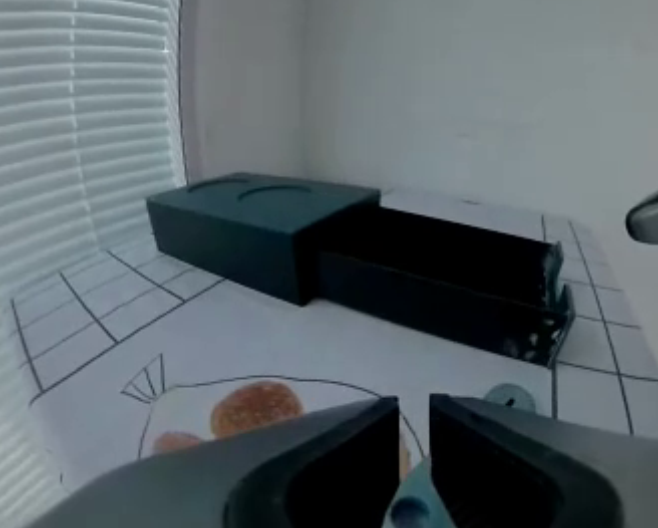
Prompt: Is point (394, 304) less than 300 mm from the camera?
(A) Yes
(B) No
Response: A

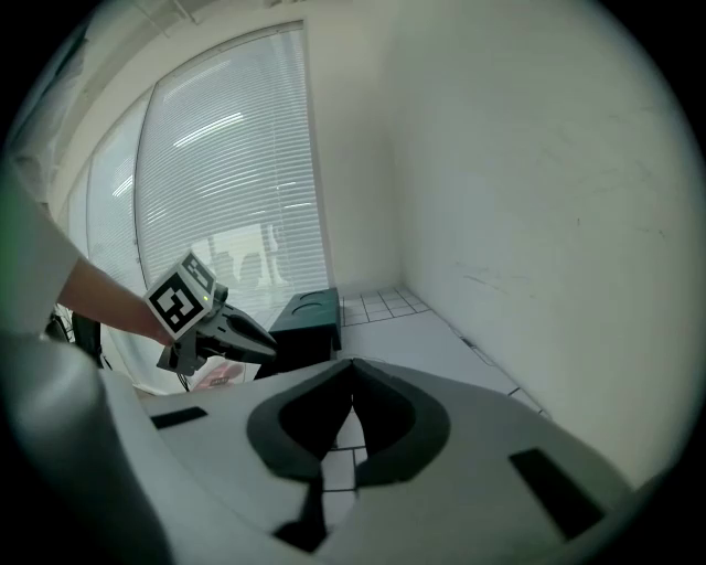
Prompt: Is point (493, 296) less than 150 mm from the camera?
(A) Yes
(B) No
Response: B

